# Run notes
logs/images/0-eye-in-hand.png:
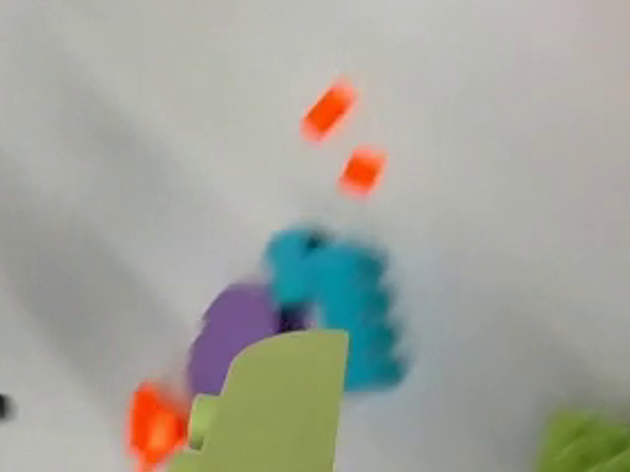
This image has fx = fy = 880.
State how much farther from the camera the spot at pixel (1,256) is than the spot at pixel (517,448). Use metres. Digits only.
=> 0.169
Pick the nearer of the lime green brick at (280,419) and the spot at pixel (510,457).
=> lime green brick at (280,419)
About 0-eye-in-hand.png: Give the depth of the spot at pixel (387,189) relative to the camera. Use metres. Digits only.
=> 0.406
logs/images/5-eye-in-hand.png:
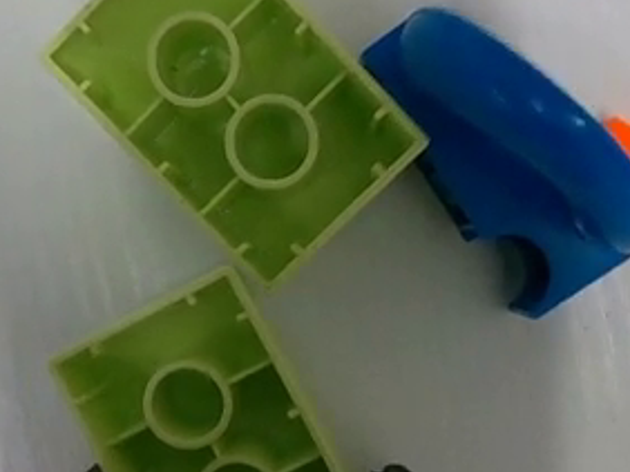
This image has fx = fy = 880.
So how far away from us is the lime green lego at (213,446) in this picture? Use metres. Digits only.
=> 0.124
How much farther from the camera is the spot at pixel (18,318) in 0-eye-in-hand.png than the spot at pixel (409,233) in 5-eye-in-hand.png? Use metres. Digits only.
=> 0.361
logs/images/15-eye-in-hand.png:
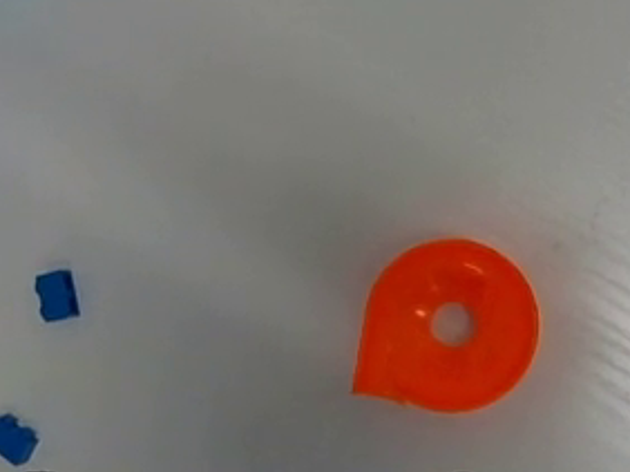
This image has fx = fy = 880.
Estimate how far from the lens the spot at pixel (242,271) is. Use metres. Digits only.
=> 0.274
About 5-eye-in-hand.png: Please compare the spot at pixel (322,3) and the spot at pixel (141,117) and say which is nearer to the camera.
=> spot at pixel (141,117)
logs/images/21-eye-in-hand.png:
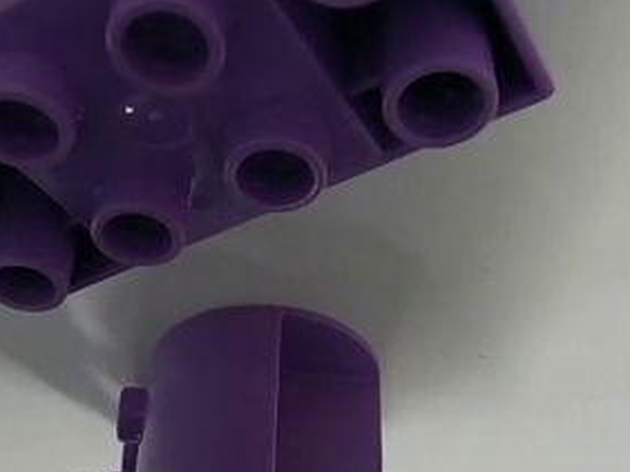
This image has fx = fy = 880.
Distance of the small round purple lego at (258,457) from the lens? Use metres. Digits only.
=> 0.119
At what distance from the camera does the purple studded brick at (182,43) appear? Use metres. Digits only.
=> 0.074
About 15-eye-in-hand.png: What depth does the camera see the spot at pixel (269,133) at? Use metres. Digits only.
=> 0.276
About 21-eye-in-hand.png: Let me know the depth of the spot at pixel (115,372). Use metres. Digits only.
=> 0.145
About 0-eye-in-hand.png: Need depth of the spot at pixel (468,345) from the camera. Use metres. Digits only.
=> 0.374
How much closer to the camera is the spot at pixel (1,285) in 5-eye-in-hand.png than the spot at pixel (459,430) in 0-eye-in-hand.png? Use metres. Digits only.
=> 0.221
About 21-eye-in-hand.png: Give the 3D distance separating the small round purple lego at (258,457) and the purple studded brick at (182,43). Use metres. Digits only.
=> 0.064
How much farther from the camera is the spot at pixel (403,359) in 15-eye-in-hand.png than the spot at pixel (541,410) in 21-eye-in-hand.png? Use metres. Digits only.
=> 0.095
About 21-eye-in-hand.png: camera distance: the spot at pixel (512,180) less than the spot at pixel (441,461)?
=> yep
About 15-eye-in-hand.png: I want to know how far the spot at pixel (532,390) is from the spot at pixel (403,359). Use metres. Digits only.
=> 0.039
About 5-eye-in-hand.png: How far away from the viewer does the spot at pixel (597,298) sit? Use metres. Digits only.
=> 0.148
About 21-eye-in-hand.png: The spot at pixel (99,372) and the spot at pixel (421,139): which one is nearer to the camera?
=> spot at pixel (421,139)
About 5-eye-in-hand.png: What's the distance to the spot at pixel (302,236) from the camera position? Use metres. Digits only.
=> 0.127
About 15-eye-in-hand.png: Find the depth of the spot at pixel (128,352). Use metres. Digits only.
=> 0.281
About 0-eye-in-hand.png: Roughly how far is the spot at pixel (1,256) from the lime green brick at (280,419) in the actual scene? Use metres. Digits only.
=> 0.433
